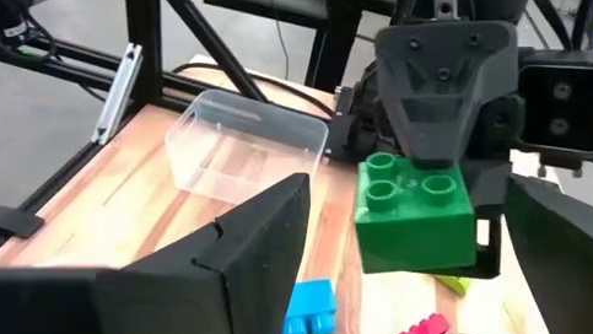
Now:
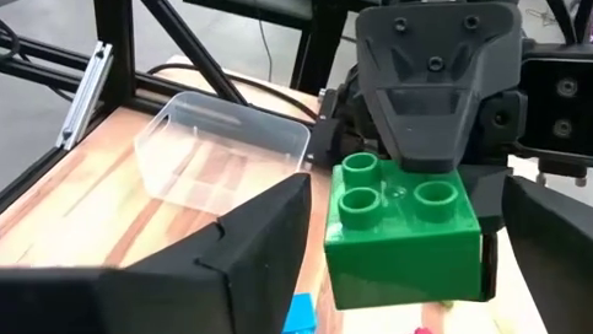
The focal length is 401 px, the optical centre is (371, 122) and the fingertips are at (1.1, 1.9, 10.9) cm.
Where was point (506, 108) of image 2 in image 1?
[506, 110]
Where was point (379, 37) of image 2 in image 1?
[395, 52]
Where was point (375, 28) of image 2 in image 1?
[392, 45]
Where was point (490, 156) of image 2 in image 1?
[494, 150]
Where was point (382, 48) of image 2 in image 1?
[398, 61]
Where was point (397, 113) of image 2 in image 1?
[409, 120]
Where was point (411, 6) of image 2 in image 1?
[423, 25]
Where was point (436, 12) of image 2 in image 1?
[443, 31]
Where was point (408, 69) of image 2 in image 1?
[420, 79]
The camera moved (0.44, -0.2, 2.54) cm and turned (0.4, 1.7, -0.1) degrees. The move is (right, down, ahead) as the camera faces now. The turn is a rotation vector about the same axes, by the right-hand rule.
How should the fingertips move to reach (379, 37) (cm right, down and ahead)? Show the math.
Match in image 1: (395, 52)
Lens distortion: small, but the point shifts too little to triangulate reliably
Depth by eye ≈ 14.6 cm
Right of the camera = (x - centre x) × depth / focal length = (379 - 371) × 14.6 / 401 = 0.3 cm
Down from the camera = (y - centre y) × depth / focal length = (37 - 122) × 14.6 / 401 = -3.1 cm
From the fingertips = (right, down, depth) - fingertips = (0.3, -3.1, 14.6) - (1.1, 1.9, 10.9) = (-0.8, -5.0, 3.7) cm
If I closed now, would that point be between the fingertips? no
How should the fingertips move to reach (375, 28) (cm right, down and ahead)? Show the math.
Match in image 1: (392, 45)
Lens distortion: small, but the point shifts too little to triangulate reliably
Depth by eye ≈ 14.7 cm
Right of the camera = (x - centre x) × depth / focal length = (375 - 371) × 14.7 / 401 = 0.1 cm
Down from the camera = (y - centre y) × depth / focal length = (28 - 122) × 14.7 / 401 = -3.4 cm
From the fingertips = (right, down, depth) - fingertips = (0.1, -3.4, 14.7) - (1.1, 1.9, 10.9) = (-1.0, -5.3, 3.8) cm
If I closed now, would that point be between the fingertips? no
